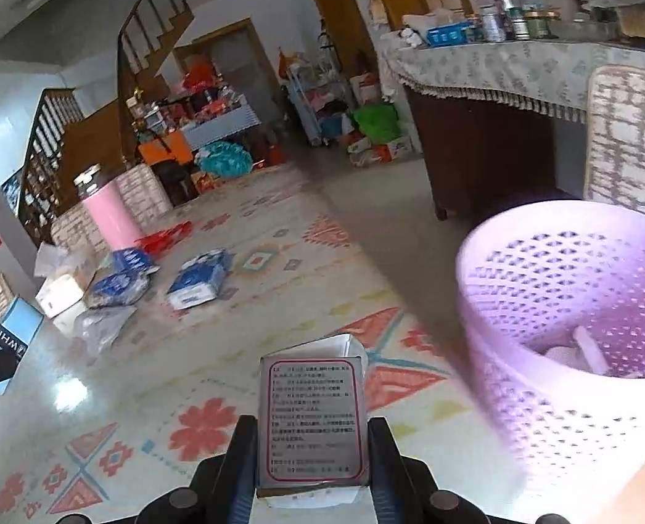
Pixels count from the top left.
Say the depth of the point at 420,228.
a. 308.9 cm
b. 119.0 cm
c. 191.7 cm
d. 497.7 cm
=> c
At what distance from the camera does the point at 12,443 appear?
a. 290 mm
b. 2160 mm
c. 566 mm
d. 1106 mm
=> a
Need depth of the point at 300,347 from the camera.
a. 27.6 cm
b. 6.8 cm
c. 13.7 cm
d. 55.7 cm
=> c
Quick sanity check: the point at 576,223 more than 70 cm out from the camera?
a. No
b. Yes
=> a
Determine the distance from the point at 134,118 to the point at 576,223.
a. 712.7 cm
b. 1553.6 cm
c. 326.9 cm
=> c
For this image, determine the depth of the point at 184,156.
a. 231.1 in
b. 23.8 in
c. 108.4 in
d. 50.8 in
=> c
